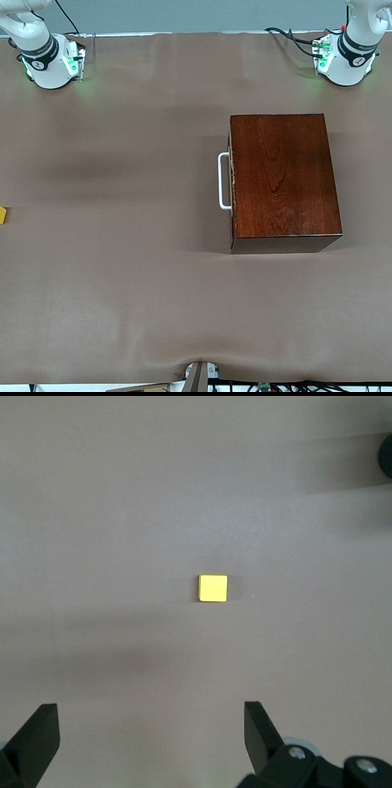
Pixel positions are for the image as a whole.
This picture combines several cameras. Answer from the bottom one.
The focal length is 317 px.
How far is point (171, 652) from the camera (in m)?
0.664
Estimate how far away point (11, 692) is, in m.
0.678
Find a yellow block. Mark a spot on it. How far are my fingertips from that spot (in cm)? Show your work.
Where the fingertips would meet: at (152, 708), depth ≈ 16.4 cm
Yellow block: at (213, 588), depth ≈ 61.9 cm
Ahead = object depth − fingertip depth = 61.9 − 16.4 = 45.5 cm
Right of the fingertips ≈ 9.0 cm
Down from the fingertips ≈ -6.8 cm
Distance = √(ahead² + right² + down²) = √(45.5² + 9.0² + (-6.8)²) = 46.9 cm
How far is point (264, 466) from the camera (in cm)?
62.5
